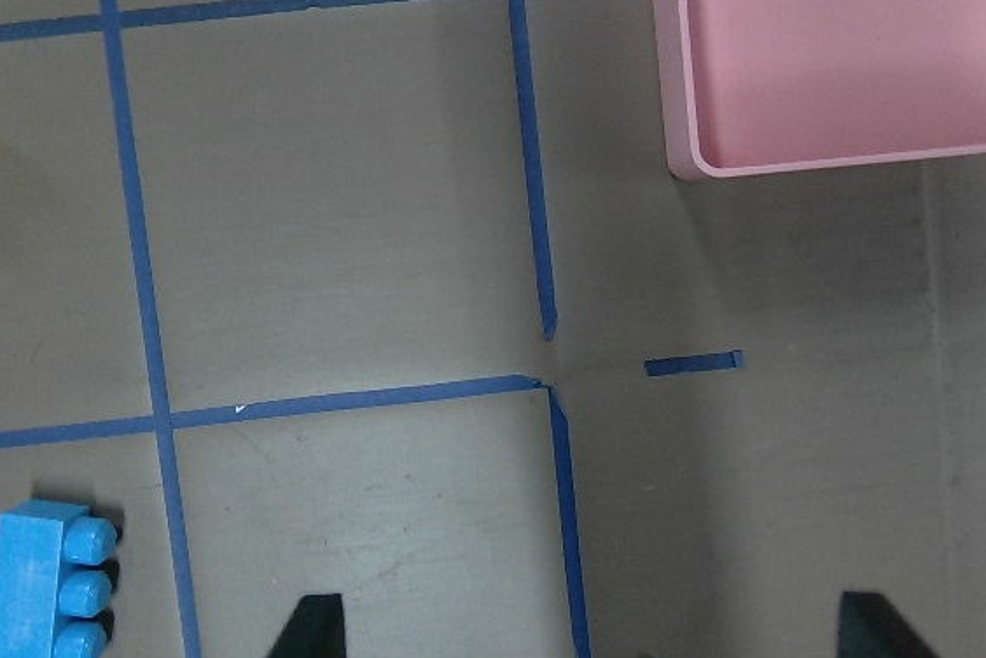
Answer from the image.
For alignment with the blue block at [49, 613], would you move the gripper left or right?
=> left
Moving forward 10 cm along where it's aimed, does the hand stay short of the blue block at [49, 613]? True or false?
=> True
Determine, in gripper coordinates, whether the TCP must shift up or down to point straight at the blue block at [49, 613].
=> Down
